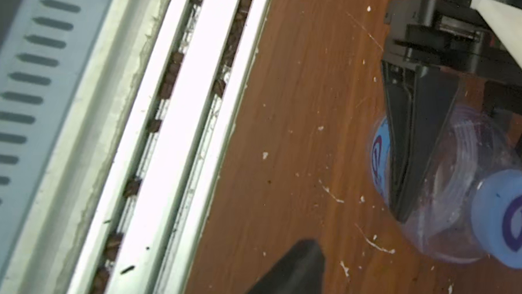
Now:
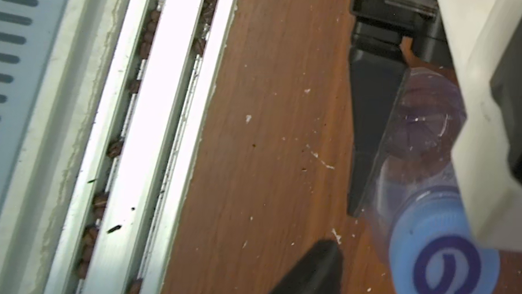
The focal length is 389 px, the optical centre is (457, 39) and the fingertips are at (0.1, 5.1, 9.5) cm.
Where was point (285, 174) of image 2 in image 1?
[298, 209]
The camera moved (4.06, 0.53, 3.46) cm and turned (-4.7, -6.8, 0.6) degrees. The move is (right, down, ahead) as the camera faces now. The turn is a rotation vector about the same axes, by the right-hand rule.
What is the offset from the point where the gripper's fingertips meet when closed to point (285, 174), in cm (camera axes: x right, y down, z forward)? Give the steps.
Same point in image 1: (298, 209)
Lens distortion: small
Corrected for the turn = (298, 209) rotated by (4.7, 6.8, -0.6) degrees = (355, 168)
Shift in x = 355 - 285 = 70 px
Pixels from centre = 355 - 457 = -102 px
Depth = (focal length · move right - pixels from centre · move ahead) / shift = (389 · 4.06 - (-102) · 3.46) / 70 = (1579.34 - (-352.92)) / 70 = 1932.26 / 70 = 27.6 cm
Right of the camera ≈ -12.3 cm
Down from the camera ≈ 9.0 cm
From the fingertips = (right, down, depth) - fingertips = (-12.3, 9.0, 27.6) - (0.1, 5.1, 9.5) = (-12.4, 3.9, 18.1) cm
Between the fingers? no
